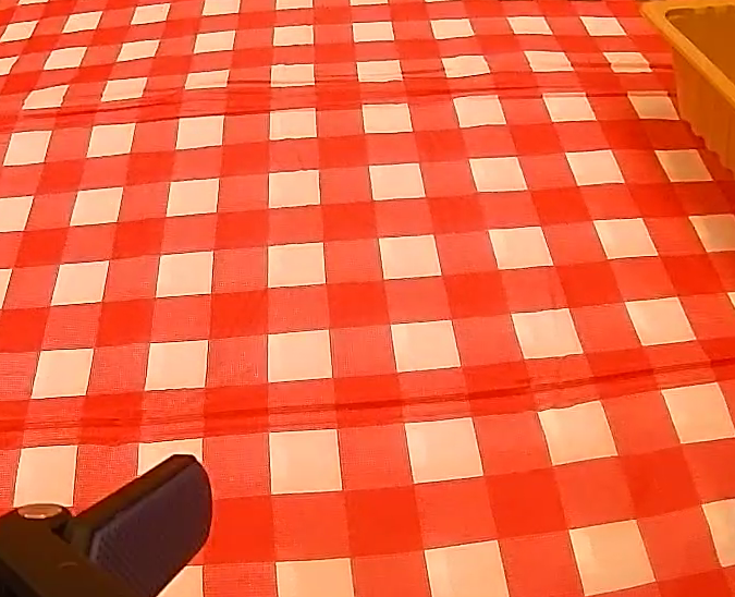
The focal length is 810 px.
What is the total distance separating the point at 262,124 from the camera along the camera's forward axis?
46.2 cm

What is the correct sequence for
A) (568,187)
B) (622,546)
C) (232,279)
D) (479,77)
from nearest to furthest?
(622,546) < (232,279) < (568,187) < (479,77)

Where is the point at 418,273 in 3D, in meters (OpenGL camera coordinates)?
(0.024, 0.012, -0.383)

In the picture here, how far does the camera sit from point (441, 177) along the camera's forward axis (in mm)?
429

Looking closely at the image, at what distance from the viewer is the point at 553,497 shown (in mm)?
300

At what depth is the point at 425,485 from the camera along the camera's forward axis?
0.307m

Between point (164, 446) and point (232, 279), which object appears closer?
point (164, 446)

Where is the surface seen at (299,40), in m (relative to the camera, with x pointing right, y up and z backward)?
(-0.048, 0.172, -0.528)

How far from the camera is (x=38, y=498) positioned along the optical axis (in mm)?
307

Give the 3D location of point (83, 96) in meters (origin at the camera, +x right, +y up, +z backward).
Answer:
(-0.184, 0.126, -0.488)

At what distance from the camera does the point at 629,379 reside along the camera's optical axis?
33.4 cm

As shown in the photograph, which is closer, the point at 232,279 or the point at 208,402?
the point at 208,402

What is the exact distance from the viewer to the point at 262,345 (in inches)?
14.06

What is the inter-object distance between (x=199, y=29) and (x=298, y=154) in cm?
16.8

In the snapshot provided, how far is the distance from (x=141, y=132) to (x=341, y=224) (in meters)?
0.146

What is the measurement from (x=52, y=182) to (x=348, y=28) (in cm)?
22.7

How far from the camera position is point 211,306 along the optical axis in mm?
373

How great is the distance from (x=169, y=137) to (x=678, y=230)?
11.35 inches

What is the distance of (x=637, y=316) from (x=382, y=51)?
259 mm

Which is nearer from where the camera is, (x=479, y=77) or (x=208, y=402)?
(x=208, y=402)

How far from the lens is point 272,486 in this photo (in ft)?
1.012

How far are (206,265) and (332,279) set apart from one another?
0.063m

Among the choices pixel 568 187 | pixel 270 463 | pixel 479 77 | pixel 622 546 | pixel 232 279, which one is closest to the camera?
pixel 622 546
